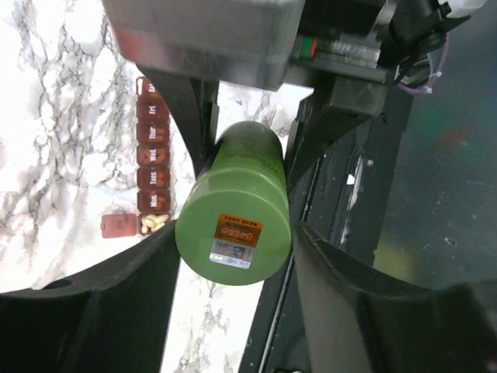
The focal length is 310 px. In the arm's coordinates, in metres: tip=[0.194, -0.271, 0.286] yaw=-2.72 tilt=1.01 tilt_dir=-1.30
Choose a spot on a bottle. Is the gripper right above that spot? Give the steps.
Bottle: at (234, 236)
Spot straight below the gripper: (237, 228)
Offset right in the image ≈ -0.005 m
Offset up in the image ≈ -0.003 m
Image right, in the arm's axes = (cos(yaw), sin(yaw)) = (cos(-2.72), sin(-2.72)) = (-0.912, -0.409)
Image up, in the arm's axes = (-sin(yaw), cos(yaw)) = (0.409, -0.912)
Move = offset right × image right + offset up × image up = -0.005 × (-0.912, -0.409) + (-0.003) × (0.409, -0.912) = (0.003, 0.005) m
Target = tip + move = (0.194, -0.271) + (0.003, 0.005) = (0.197, -0.266) m
Distance to move = √(0.003² + 0.005²) = 0.006 m
Lined up (within 0.02 m)? 0.006 < 0.02, so yes
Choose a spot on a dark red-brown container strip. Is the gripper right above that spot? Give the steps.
Dark red-brown container strip: at (152, 201)
Spot straight below the gripper: (237, 228)
Offset right in the image ≈ -0.062 m
Offset up in the image ≈ 0.032 m
Image right, in the arm's axes = (cos(yaw), sin(yaw)) = (cos(-2.72), sin(-2.72)) = (-0.912, -0.409)
Image up, in the arm's axes = (-sin(yaw), cos(yaw)) = (0.409, -0.912)
Move = offset right × image right + offset up × image up = -0.062 × (-0.912, -0.409) + 0.032 × (0.409, -0.912) = (0.070, -0.004) m
Target = tip + move = (0.194, -0.271) + (0.070, -0.004) = (0.264, -0.275) m
Distance to move = √(0.070² + (-0.004)²) = 0.070 m
Lined up (within 0.02 m)? 0.070 ≥ 0.02, so no
